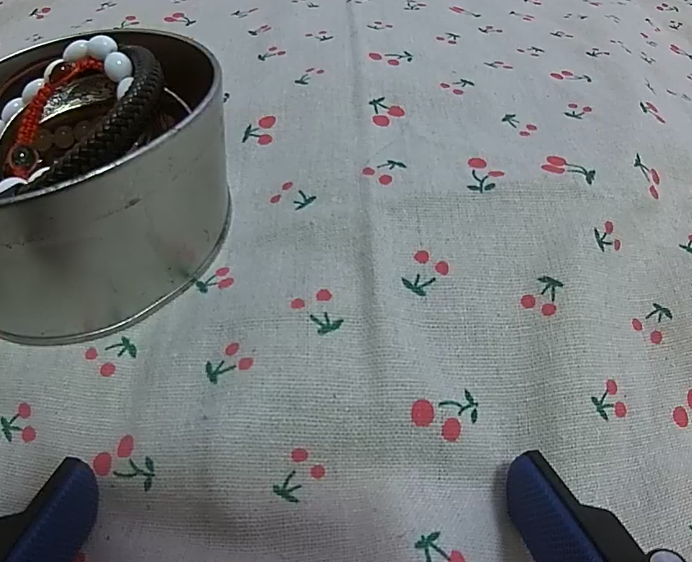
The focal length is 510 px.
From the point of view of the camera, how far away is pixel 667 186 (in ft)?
0.51

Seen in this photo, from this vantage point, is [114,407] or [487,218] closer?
[114,407]

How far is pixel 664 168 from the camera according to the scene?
0.531 ft

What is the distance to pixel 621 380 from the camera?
0.389ft

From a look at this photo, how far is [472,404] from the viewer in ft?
0.36

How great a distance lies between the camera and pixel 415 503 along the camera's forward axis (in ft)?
0.32

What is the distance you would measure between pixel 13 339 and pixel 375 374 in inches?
3.86

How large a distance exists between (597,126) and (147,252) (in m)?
0.16

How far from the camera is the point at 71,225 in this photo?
9.8 centimetres

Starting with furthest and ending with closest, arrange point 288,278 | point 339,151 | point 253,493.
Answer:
point 339,151 → point 288,278 → point 253,493

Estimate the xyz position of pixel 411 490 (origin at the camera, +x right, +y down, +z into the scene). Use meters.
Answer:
(0.014, 0.043, 0.099)

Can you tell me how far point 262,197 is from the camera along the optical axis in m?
0.15

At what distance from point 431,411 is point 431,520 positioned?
0.03 meters

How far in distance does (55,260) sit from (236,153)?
0.258 ft

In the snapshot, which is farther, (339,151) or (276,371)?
(339,151)

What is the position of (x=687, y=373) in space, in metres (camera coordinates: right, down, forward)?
(0.100, 0.024, 0.121)

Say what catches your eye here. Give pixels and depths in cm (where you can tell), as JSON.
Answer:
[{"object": "black braided band", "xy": [110, 134]}, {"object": "red woven cord bracelet", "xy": [34, 116]}, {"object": "round metal tin", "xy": [86, 258], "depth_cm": 10.6}, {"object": "cherry-print cloth", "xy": [464, 264], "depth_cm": 13.1}]

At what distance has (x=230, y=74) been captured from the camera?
0.651ft
